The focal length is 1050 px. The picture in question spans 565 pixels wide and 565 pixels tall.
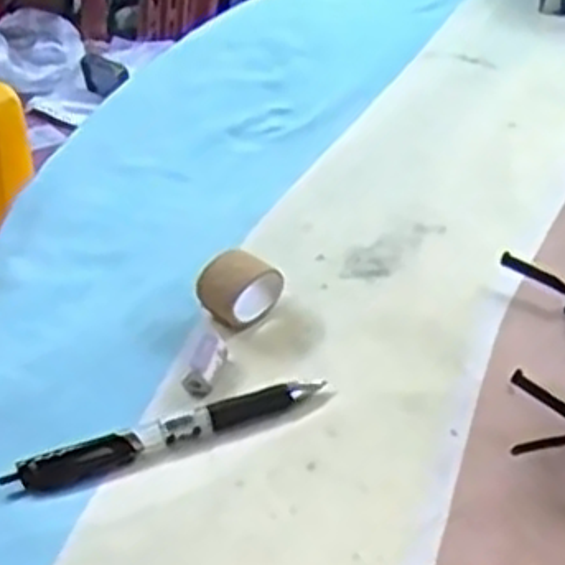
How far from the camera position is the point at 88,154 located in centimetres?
67.6

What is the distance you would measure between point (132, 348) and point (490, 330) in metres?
0.172

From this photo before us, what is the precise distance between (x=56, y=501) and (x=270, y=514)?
0.301ft

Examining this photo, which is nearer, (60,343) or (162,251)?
(60,343)

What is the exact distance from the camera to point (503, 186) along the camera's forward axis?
61.2 cm

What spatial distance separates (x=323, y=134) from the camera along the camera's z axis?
0.684 metres

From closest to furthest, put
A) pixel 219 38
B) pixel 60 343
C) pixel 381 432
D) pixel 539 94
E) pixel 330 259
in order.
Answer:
pixel 381 432 < pixel 60 343 < pixel 330 259 < pixel 539 94 < pixel 219 38

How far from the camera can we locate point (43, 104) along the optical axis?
173.0 cm

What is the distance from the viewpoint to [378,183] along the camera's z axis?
0.617 meters

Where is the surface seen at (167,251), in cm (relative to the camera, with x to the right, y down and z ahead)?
(-6.3, -1.7, 57.5)

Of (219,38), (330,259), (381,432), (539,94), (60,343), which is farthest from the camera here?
(219,38)

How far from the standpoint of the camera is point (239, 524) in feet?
1.361

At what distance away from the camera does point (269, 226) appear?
1.939 ft

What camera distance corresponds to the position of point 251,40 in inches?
31.56

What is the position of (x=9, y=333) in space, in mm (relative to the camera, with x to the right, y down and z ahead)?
(-138, 26, 523)

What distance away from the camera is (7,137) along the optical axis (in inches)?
55.44

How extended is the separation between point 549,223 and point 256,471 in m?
0.244

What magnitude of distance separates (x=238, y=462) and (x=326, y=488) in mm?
40

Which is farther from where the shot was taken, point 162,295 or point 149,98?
point 149,98

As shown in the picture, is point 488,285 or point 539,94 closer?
point 488,285

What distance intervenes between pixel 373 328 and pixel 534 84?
280mm

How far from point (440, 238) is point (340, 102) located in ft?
0.577

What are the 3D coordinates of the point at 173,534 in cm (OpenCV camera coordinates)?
(-4.3, 10.1, 41.5)
